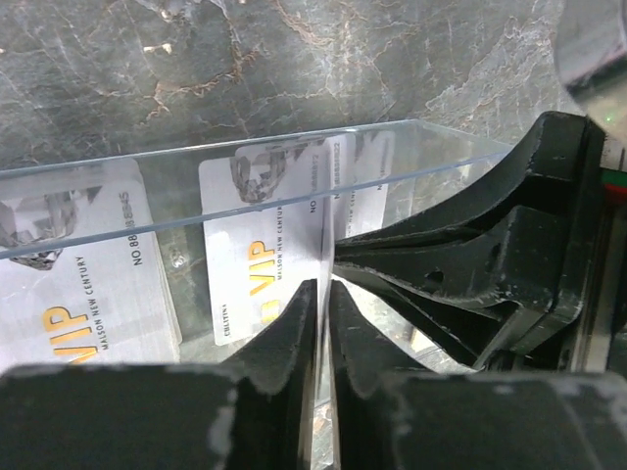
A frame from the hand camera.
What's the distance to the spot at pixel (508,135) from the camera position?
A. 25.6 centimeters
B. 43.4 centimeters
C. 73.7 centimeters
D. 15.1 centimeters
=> A. 25.6 centimeters
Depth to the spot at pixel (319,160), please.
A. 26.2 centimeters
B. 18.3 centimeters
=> B. 18.3 centimeters
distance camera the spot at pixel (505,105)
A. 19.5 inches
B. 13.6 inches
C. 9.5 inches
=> C. 9.5 inches
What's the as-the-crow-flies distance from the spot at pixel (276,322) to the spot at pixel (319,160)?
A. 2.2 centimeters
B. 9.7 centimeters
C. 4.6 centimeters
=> B. 9.7 centimeters
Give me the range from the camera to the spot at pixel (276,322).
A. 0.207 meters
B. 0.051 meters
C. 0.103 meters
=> C. 0.103 meters
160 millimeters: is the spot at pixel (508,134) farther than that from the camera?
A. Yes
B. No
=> A. Yes
